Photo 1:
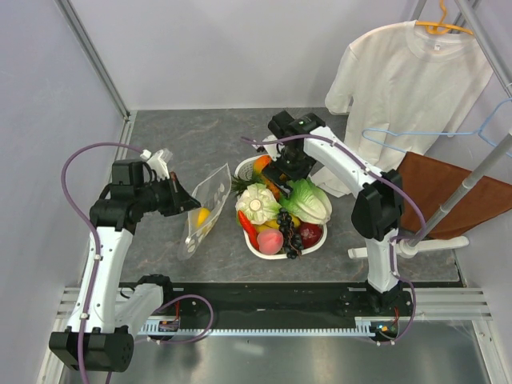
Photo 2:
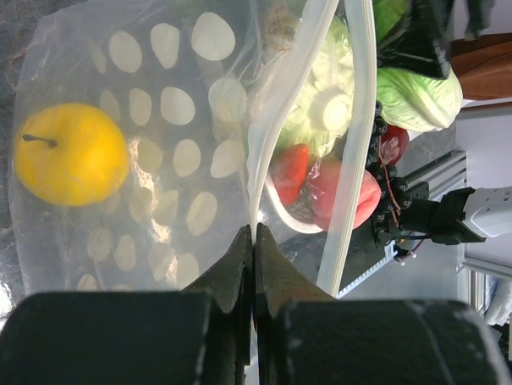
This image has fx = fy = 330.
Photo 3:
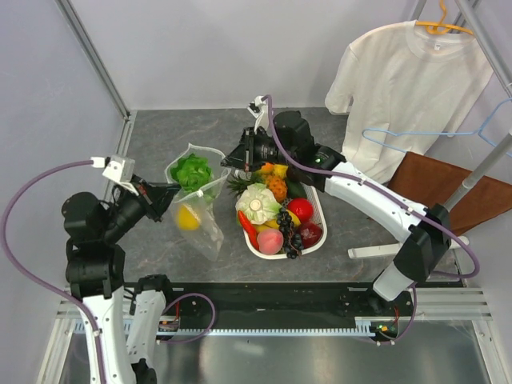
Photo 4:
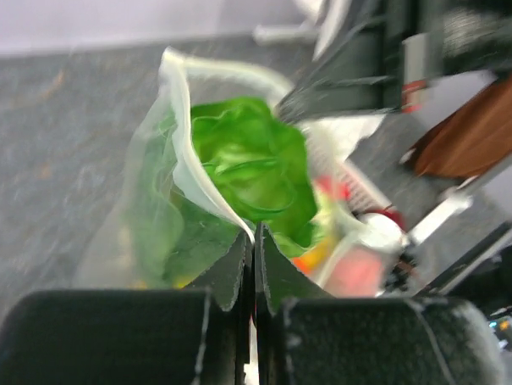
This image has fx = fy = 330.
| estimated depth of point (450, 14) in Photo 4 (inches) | 9 |
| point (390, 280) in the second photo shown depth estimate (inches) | 26 |
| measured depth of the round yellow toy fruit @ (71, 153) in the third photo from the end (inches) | 10 |
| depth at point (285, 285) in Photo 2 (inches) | 3 |
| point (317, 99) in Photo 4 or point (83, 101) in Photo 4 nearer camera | point (317, 99) in Photo 4 |
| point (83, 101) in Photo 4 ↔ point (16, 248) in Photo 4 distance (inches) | 11 |
